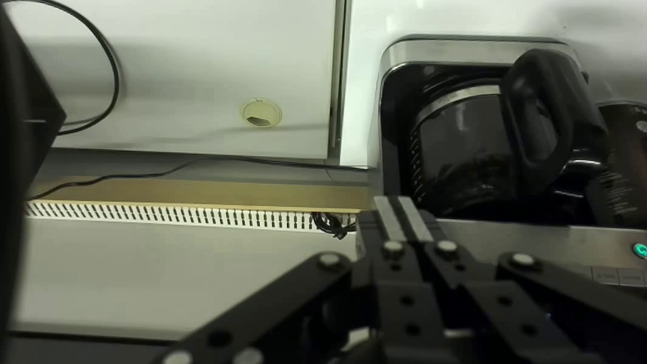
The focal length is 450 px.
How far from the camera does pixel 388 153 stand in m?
0.449

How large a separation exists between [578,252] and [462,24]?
0.252 metres

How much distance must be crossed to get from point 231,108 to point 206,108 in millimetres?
43

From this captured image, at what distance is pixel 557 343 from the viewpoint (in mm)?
87

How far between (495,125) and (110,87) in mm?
625

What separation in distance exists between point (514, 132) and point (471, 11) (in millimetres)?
138

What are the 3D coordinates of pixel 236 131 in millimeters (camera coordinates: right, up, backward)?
(-157, 92, -803)

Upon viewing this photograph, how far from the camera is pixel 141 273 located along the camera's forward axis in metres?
0.745

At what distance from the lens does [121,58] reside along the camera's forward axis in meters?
0.697

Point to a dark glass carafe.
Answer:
(463, 143)

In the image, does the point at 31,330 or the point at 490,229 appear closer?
the point at 490,229

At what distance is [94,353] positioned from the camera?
65.9 centimetres

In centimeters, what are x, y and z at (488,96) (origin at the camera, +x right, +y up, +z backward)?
(15.6, 8.1, -42.5)

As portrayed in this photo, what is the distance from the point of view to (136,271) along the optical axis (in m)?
0.747

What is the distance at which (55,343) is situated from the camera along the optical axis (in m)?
0.670

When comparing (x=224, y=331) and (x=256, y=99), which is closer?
(x=224, y=331)

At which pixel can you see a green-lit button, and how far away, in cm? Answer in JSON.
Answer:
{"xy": [641, 251], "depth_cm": 31.9}

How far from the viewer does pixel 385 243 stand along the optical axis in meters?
0.133
